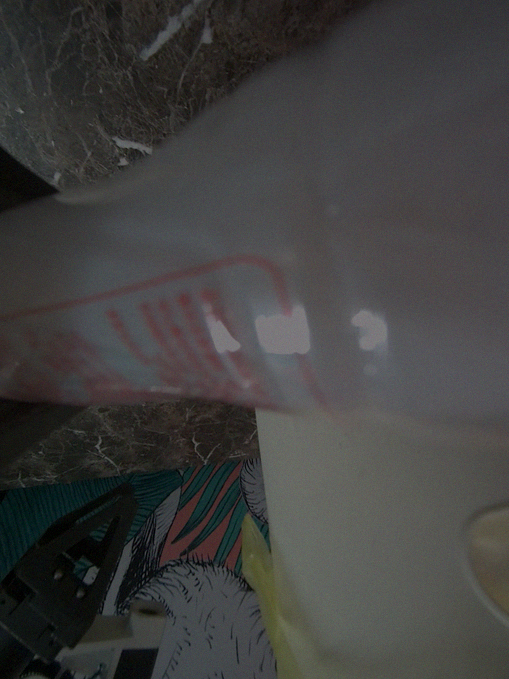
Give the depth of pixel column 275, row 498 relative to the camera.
186 mm

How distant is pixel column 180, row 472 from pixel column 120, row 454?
221 mm

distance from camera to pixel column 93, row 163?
205 mm

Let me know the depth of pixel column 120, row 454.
606 mm

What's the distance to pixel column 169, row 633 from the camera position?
607 mm

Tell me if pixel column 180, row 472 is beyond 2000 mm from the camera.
No

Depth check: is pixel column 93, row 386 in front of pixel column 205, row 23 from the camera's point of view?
Yes

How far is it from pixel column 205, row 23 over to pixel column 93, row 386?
220 mm

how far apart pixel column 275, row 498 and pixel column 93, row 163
262 mm

